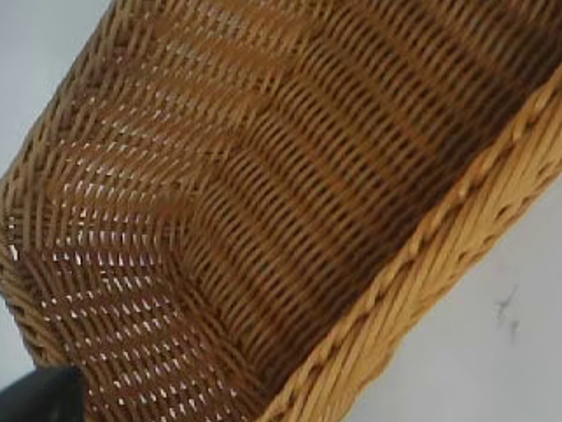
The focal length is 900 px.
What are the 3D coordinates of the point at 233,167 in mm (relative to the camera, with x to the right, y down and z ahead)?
(-22, -20, 421)

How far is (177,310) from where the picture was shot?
415 millimetres

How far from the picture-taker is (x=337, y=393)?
293 millimetres

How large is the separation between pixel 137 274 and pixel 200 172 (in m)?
0.06

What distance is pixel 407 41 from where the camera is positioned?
366 mm

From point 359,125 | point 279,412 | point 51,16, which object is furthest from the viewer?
point 51,16

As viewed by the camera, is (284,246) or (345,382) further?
(284,246)

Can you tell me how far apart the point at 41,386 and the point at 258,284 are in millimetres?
289

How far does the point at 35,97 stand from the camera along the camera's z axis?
0.53 m

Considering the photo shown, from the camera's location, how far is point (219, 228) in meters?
0.42

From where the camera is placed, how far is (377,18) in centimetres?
37.8

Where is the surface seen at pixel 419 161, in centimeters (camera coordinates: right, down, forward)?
(5.5, -2.0, 35.6)

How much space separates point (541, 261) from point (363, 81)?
0.367 ft

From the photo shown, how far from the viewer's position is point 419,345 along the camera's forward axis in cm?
34.9

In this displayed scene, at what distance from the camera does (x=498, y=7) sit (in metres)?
0.34

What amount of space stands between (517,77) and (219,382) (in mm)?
180

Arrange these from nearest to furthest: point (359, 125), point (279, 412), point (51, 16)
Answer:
point (279, 412) < point (359, 125) < point (51, 16)

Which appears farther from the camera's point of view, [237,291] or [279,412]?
[237,291]

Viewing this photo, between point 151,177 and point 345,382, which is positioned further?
point 151,177

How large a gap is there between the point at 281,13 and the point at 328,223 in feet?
0.31

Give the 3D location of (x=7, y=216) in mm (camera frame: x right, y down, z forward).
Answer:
(-113, 2, 394)

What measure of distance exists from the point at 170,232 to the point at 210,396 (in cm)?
9.0

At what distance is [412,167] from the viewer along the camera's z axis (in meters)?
0.36
